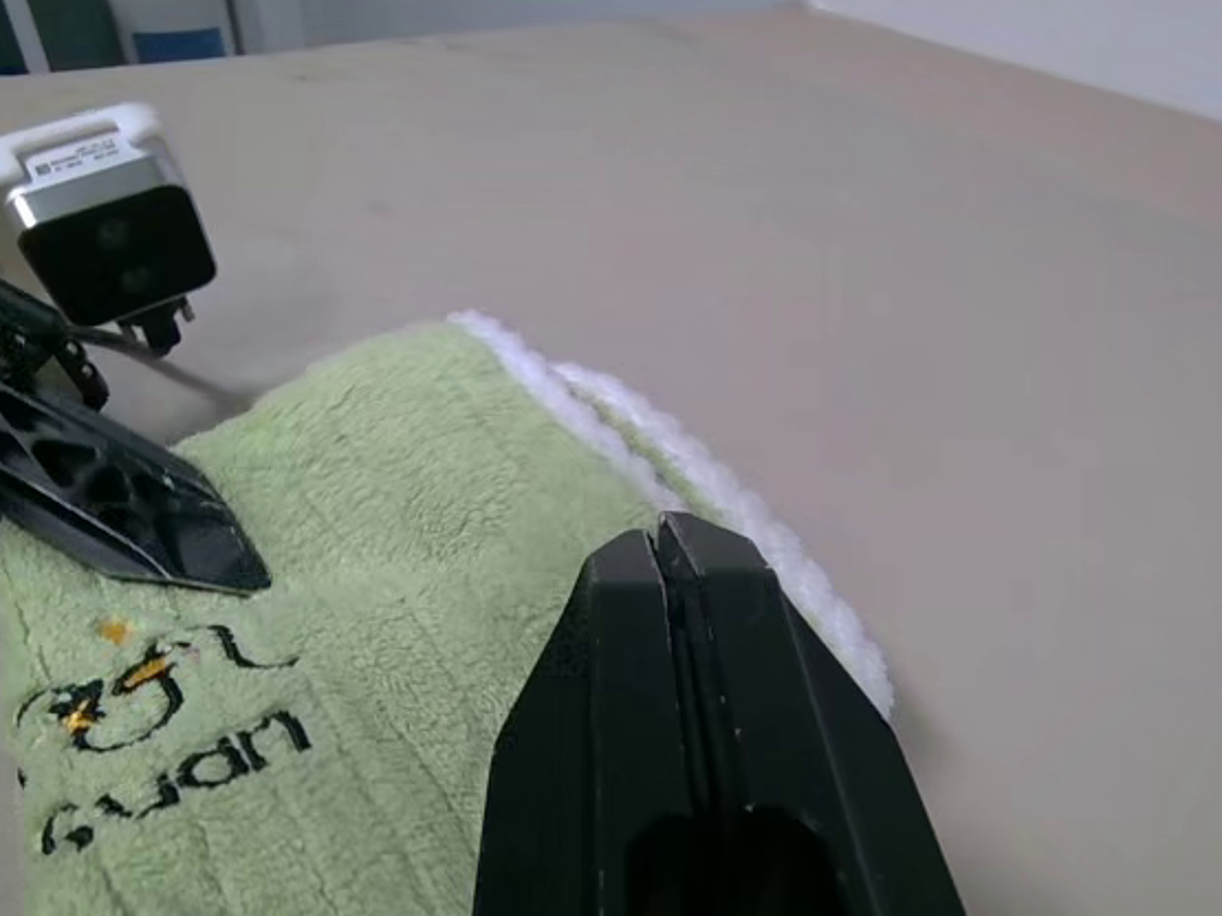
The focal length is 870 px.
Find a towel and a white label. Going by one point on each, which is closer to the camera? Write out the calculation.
Towel: at (252, 771), depth ≈ 11.9 cm
White label: at (100, 150), depth ≈ 20.7 cm
Comparison: 11.9 < 20.7
Closer to the camera: towel
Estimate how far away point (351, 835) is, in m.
0.109
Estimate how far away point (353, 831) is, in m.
0.109
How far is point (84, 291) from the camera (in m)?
0.209
